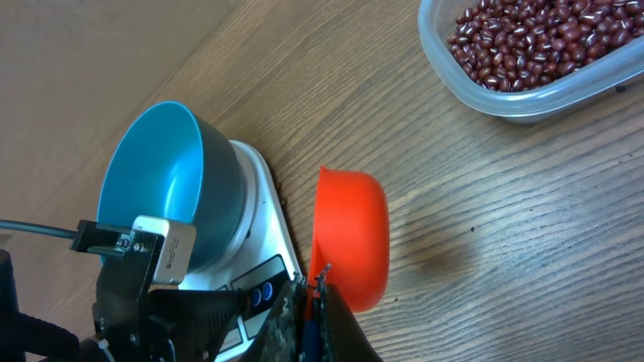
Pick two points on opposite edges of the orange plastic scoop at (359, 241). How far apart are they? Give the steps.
True size ~ 3.0 cm
Edge pixels: (312, 237), (389, 244)
Apparent size = sqrt((389 - 312)**2 + (244 - 237)**2) = 77 px
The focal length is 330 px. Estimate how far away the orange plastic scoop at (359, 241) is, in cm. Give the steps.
Depth = focal length * true size / apparent size = 330 * 3.0 / 77 = 12.9 cm
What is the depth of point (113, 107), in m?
0.553
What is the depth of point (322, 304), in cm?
8.0
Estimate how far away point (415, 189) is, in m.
0.258
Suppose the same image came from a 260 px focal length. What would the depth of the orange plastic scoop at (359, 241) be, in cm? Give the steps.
Depth = focal length * true size / apparent size = 260 * 3.0 / 77 = 10.1 cm
